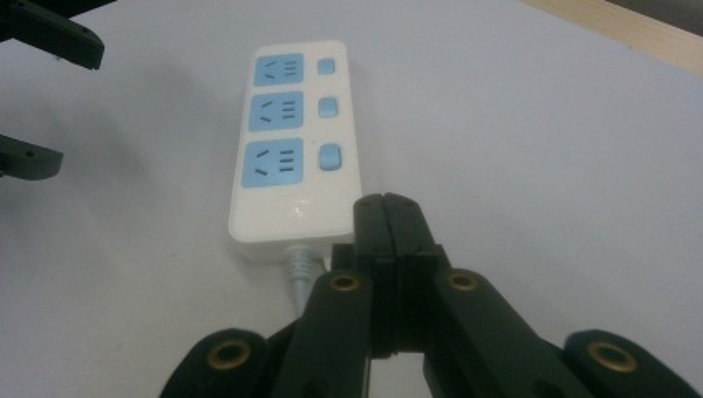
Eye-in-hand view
Query: How wide does the power strip at (295, 191) measure? Measure in cm.
Result: About 6.9 centimeters
Query: Camera distance of the power strip at (295, 191)? Measure in cm.
Result: About 19.4 centimeters
